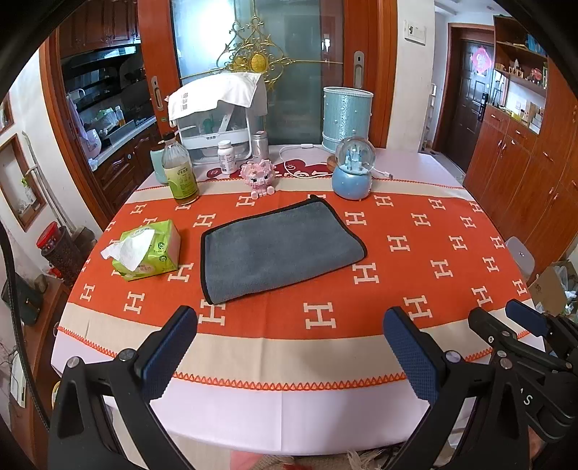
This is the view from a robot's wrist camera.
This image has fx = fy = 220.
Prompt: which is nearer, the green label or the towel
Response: towel

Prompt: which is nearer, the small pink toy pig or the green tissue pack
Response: green tissue pack

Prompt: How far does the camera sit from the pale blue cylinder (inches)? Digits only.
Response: 19.2

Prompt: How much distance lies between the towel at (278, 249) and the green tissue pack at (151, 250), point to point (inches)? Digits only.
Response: 9.4

